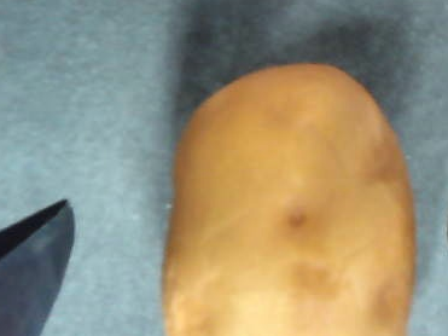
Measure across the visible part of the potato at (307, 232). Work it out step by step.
Physical size ≈ 5.3 cm
Endpoints: (168, 232), (414, 232)
Size in the image = 414 - 168 = 246 px
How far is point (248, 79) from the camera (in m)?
0.124
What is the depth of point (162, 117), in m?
0.163
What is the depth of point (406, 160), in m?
0.159
